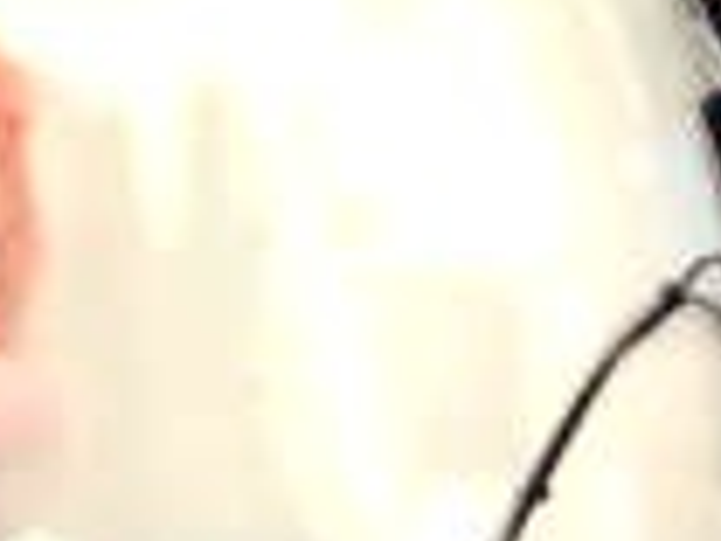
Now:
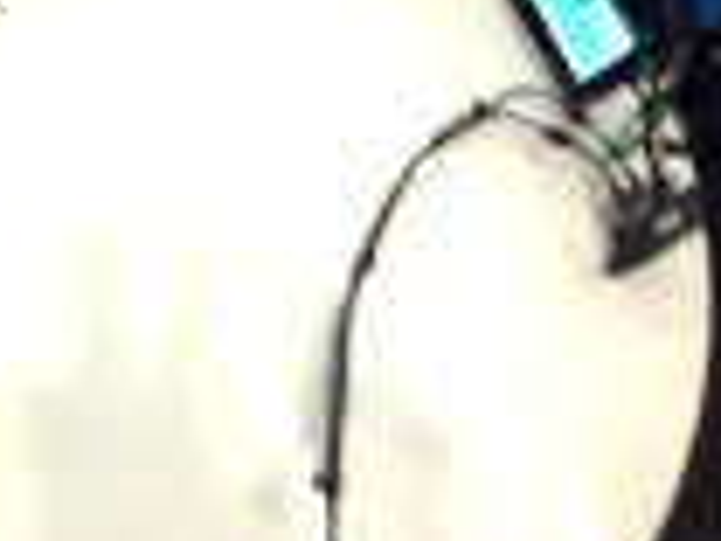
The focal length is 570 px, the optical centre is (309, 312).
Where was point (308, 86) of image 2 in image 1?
[502, 318]
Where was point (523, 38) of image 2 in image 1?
[717, 178]
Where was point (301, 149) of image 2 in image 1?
[490, 415]
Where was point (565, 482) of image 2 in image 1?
out of view
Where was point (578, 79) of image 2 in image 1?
out of view
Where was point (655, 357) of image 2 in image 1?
out of view
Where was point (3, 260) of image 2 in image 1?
out of view
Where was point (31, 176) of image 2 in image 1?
[178, 499]
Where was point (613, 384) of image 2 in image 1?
out of view
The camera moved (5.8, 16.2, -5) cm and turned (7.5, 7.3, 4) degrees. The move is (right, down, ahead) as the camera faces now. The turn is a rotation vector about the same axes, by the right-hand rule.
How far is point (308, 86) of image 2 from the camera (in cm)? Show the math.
Same point in image 1: (502, 318)
Lens distortion: too large to triangulate
Depth ≈ 31.2 cm
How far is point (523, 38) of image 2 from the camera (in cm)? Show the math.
Same point in image 1: (717, 178)
Lens distortion: too large to triangulate
Depth ≈ 42.1 cm
